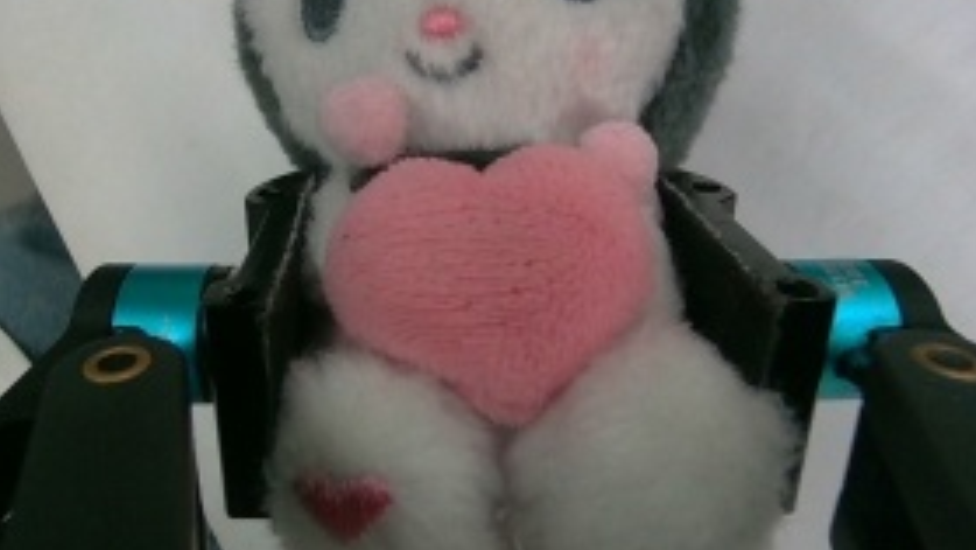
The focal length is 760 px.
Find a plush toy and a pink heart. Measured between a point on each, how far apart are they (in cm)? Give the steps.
Plush toy: at (529, 471), depth ≈ 7.1 cm
Pink heart: at (488, 264), depth ≈ 7.3 cm
Gap in the image plane ≈ 2.0 cm
Depth gap = 7.3 - 7.1 = 0.2 cm
Distance = √(gap in the image plane² + depth gap²) = √(2.0² + 0.2²) = 2.0 cm
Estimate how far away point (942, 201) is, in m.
0.14
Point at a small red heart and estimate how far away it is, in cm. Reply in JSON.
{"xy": [348, 506], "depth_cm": 7.2}
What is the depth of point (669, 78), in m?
0.09
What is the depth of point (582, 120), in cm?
8.6
